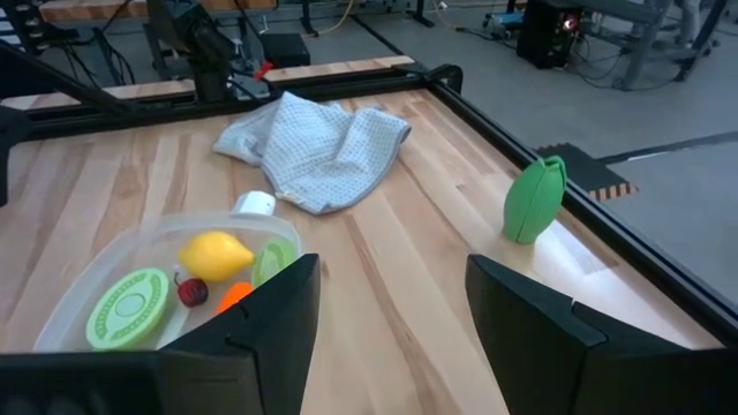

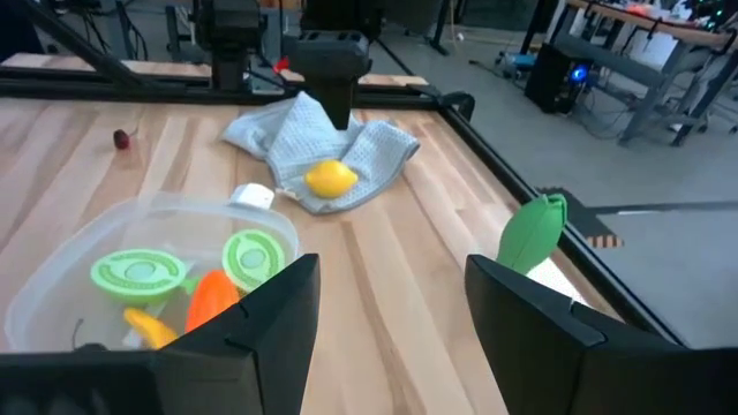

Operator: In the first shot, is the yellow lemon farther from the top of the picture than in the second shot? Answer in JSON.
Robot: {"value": "yes"}
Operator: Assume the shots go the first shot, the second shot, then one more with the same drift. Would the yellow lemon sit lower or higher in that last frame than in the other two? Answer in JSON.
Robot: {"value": "higher"}
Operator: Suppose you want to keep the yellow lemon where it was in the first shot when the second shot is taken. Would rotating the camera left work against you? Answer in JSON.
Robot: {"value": "yes"}
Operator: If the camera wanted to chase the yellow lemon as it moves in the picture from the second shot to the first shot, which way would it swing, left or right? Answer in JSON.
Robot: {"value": "left"}
